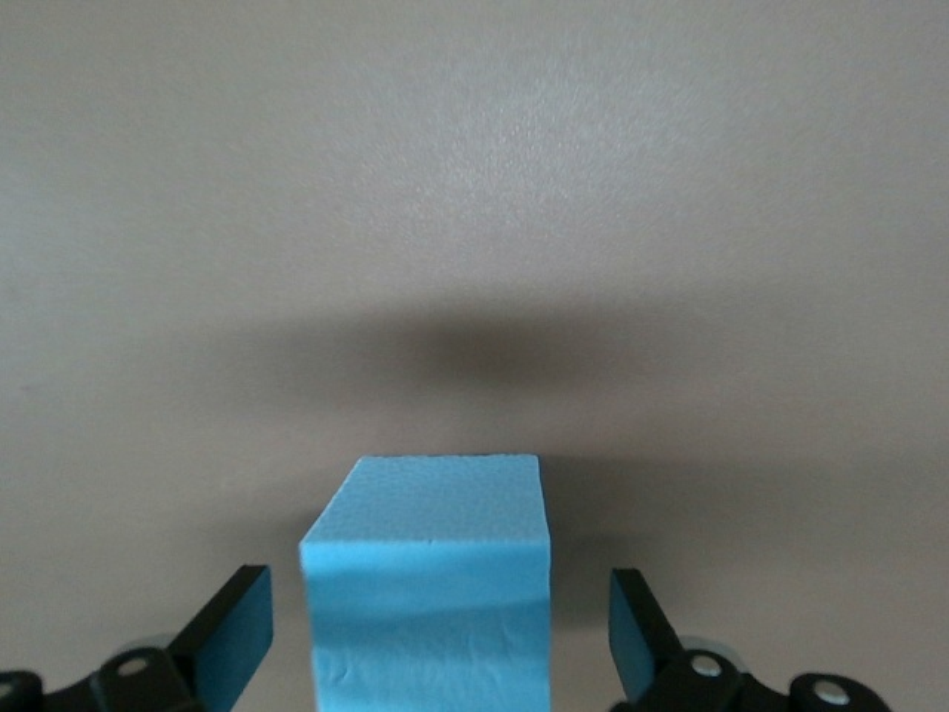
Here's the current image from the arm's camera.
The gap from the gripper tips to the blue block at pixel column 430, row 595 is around 39 millimeters.
